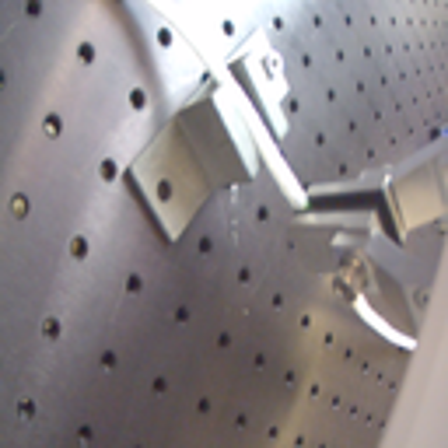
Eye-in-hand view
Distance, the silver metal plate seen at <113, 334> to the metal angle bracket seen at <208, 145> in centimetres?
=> 6.9 centimeters.
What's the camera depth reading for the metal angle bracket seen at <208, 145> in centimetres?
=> 14.9 centimeters.
